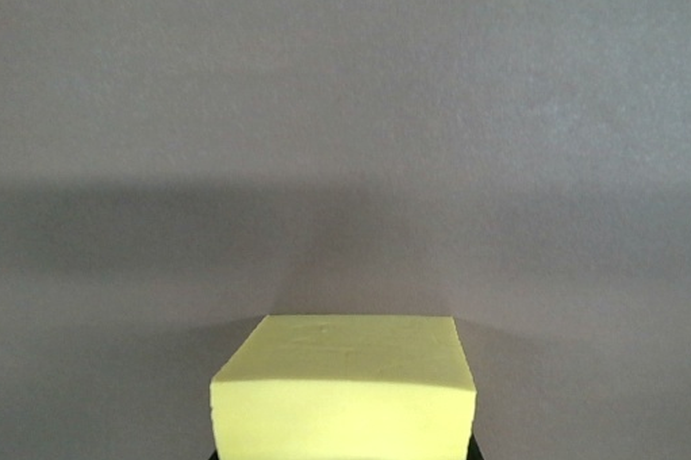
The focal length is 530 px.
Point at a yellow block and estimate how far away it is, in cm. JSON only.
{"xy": [342, 414], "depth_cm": 12.0}
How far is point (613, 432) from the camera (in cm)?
18.1
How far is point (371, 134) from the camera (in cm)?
16.6
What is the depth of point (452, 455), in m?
0.122
